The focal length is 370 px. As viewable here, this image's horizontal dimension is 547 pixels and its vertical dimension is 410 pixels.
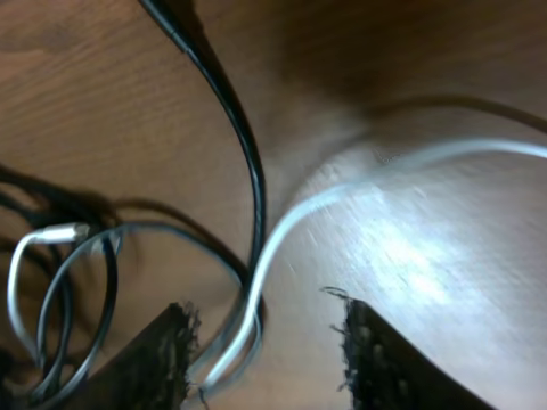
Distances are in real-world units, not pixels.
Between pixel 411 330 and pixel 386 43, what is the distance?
111 millimetres

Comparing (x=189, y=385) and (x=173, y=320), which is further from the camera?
(x=189, y=385)

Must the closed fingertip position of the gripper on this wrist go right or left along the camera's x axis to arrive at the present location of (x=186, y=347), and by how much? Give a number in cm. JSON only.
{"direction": "left", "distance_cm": 1.9}

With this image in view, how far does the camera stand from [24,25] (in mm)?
147

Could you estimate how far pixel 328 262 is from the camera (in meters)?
0.152

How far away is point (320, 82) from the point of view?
0.407 feet

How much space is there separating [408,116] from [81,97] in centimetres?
13.1

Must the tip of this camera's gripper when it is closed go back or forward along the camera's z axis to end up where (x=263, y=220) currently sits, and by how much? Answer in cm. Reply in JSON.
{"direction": "forward", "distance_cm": 5.7}

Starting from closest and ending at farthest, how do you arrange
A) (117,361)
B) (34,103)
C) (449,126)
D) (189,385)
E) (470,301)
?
(117,361)
(449,126)
(470,301)
(34,103)
(189,385)

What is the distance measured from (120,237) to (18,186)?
62 mm

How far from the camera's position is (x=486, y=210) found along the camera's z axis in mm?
126

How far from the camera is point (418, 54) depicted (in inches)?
4.44

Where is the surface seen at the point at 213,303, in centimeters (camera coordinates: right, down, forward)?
(-2.9, 4.8, 18.0)

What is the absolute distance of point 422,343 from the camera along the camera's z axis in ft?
0.509

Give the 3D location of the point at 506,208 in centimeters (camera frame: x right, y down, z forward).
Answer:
(7.7, 0.1, 12.4)

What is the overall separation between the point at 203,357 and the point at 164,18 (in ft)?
0.539

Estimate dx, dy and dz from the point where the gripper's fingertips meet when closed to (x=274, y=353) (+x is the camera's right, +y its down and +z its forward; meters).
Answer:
(0.004, 0.039, 0.087)

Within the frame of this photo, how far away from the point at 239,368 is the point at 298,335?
44 millimetres

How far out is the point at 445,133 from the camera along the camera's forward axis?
0.394 ft

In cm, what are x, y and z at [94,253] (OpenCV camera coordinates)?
(-9.5, 2.6, 19.1)

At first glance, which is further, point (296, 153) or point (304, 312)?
point (304, 312)

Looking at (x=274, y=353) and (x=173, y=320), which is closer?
(x=173, y=320)

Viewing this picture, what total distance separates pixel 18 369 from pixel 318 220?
0.828ft

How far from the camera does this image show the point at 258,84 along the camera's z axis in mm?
130

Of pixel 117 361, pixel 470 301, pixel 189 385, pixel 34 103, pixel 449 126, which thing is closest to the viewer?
pixel 117 361

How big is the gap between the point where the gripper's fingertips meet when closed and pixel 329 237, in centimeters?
6.2

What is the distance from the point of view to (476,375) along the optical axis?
0.505 feet
